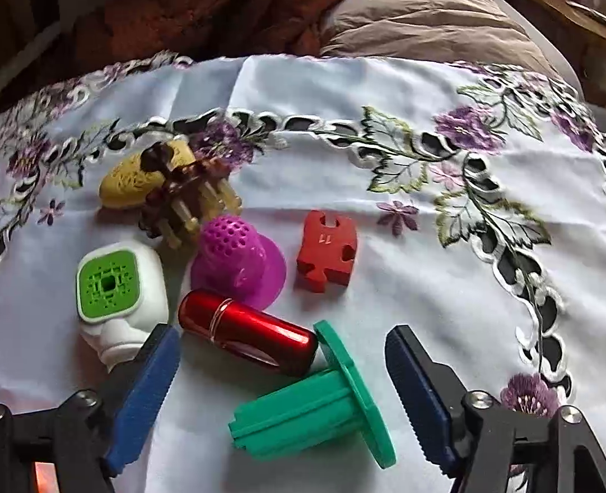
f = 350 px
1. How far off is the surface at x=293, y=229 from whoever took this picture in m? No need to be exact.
0.22 metres
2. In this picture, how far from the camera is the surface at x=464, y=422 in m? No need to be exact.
0.07 metres
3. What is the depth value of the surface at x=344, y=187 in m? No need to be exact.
0.24 metres
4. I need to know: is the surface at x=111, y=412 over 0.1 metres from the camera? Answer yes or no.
no
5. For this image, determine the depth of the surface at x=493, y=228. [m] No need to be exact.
0.21 metres
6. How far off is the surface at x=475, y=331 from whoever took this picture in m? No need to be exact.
0.18 metres
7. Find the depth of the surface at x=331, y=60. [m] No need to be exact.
0.33 metres
